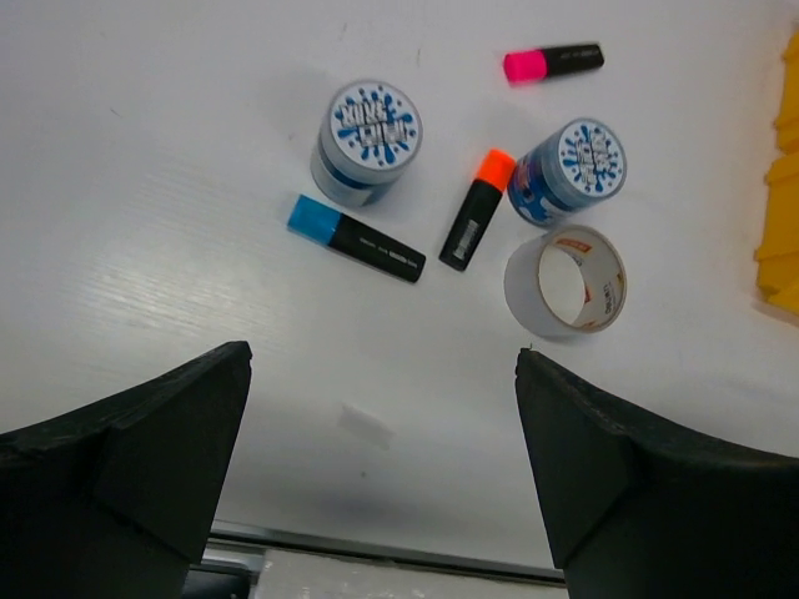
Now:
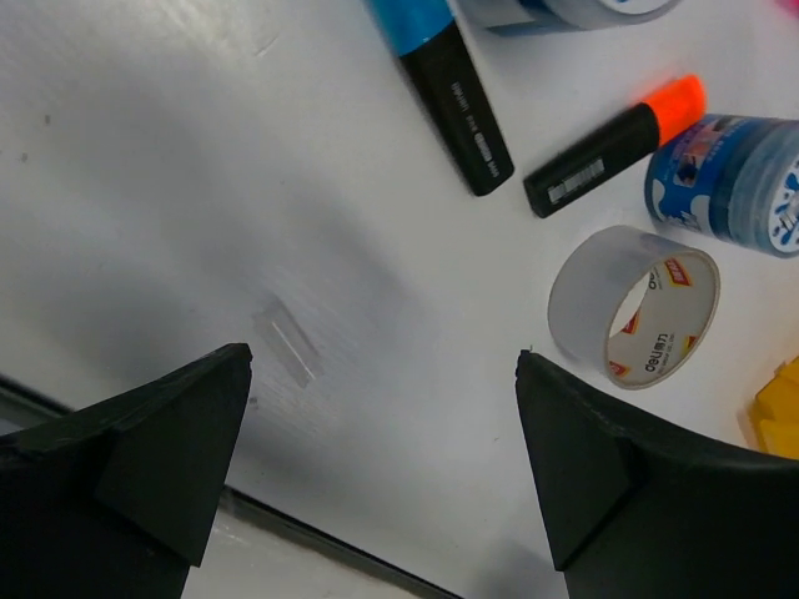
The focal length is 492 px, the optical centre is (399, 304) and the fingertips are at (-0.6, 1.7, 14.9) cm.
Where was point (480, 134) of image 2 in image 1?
[391, 252]
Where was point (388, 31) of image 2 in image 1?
[314, 237]
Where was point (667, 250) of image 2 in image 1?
[550, 239]
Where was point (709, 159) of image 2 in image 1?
[529, 180]
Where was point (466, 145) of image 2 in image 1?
[388, 262]
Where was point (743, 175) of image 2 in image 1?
[546, 177]
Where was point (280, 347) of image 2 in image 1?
[361, 432]
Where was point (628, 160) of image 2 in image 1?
[490, 210]
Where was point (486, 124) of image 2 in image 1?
[390, 245]
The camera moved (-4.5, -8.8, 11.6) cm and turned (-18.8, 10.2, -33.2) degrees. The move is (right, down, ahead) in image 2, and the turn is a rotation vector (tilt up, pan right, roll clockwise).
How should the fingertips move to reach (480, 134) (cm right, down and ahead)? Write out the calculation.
Same point in image 1: (391, 252)
Lens distortion: small
Without the rotation = (391, 252) rotated by (18.8, -10.2, 33.2) degrees = (384, 62)
Parallax in x = 384 − 480 = -96 px
Pixels from centre = 384 − 399 = -15 px
Depth = (focal length × move right − pixels from centre × move ahead) / parallax = (492 × (-4.5) − (-15) × 11.6) / (-96) = (-2214 − (-174)) / (-96) = -2040 / (-96) = 21.2 cm
Right of the camera = (x − centre x) × depth / focal length = (480 − 399) × 21.2 / 492 = 3.5 cm
Down from the camera = (y − centre y) × depth / focal length = (134 − 304) × 21.2 / 492 = -7.3 cm
Offset = (right, down, depth) − fingertips = (3.5, -7.3, 21.2) − (-0.6, 1.7, 14.9) = (4.1, -9.0, 6.3) cm
Between the fingers? no
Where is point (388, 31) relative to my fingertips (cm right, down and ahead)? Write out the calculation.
Same point in image 1: (314, 237)
Lens distortion: small
Without the rotation = (314, 237) rotated by (18.8, -10.2, 33.2) degrees = (319, -11)
Parallax in x = 319 − 388 = -69 px
Pixels from centre = 319 − 399 = -80 px
Depth = (focal length × move right − pixels from centre × move ahead) / parallax = (492 × (-4.5) − (-80) × 11.6) / (-69) = (-2214 − (-928)) / (-69) = -1286 / (-69) = 18.6 cm
Right of the camera = (x − centre x) × depth / focal length = (388 − 399) × 18.6 / 492 = -0.4 cm
Down from the camera = (y − centre y) × depth / focal length = (31 − 304) × 18.6 / 492 = -10.3 cm
Offset = (right, down, depth) − fingertips = (-0.4, -10.3, 18.6) − (-0.6, 1.7, 14.9) = (0.2, -12.0, 3.7) cm
Between the fingers? no
